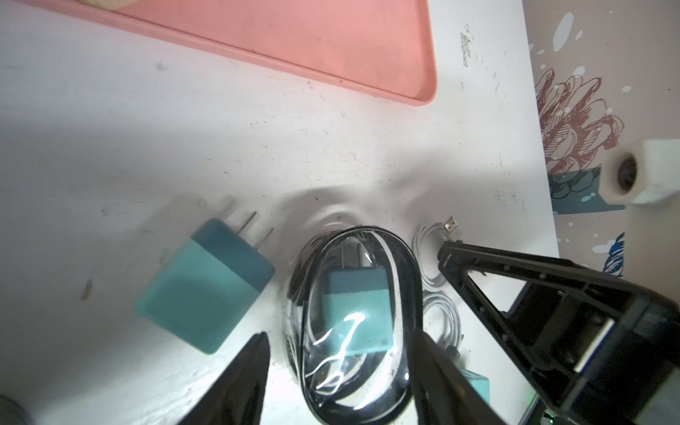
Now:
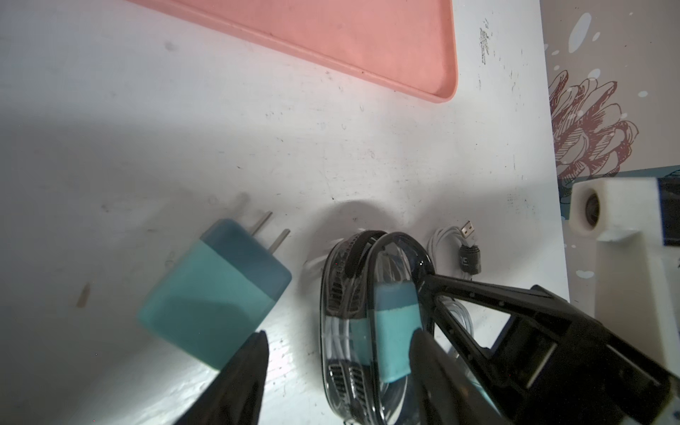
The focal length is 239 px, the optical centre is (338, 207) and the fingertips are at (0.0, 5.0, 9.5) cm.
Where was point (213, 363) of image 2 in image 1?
[205, 350]
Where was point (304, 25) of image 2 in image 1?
[284, 40]
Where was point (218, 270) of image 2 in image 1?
[207, 265]
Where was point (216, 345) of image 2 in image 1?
[207, 331]
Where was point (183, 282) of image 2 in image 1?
[177, 277]
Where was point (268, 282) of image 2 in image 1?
[253, 275]
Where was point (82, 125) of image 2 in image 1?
[81, 138]
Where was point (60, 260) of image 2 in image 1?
[64, 259]
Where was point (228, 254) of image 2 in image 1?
[216, 251]
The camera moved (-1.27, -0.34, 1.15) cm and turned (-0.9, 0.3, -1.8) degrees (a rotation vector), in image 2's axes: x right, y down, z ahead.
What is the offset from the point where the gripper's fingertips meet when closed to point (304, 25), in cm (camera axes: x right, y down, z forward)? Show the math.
Match in image 1: (284, 40)
Lens distortion: small
Without the rotation = (284, 40) rotated by (0.9, -0.3, 1.8) degrees = (287, 32)
Shift in x = 287 − 304 = -17 px
Pixels from centre = 287 − 338 = -51 px
Depth = (focal length × move right − pixels from centre × move ahead) / shift = (239 × (-1.27) − (-51) × 1.15) / (-17) = (-303.53 − (-58.65)) / (-17) = -244.88 / (-17) = 14.4 cm
Right of the camera ≈ -2.1 cm
Down from the camera ≈ -10.3 cm
From the fingertips = (right, down, depth) − fingertips = (-2.1, -10.3, 14.4) − (0.0, 5.0, 9.5) = (-2.1, -15.3, 4.9) cm
Between the fingers? no
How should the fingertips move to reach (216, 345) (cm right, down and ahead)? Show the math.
Match in image 1: (207, 331)
Lens distortion: small
Without the rotation = (207, 331) rotated by (0.9, -0.3, 1.8) degrees = (203, 322)
Shift in y = 322 − 345 = -23 px
Pixels from centre = 322 − 207 = 115 px
Depth = (focal length × move down − pixels from centre × move ahead) / shift = (239 × (-0.34) − 115 × 1.15) / (-23) = (-81.26 − 132.25) / (-23) = -213.51 / (-23) = 9.3 cm
Right of the camera ≈ -4.7 cm
Down from the camera ≈ 5.0 cm
From the fingertips = (right, down, depth) − fingertips = (-4.7, 5.0, 9.3) − (0.0, 5.0, 9.5) = (-4.7, 0.0, -0.2) cm
Between the fingers? maybe
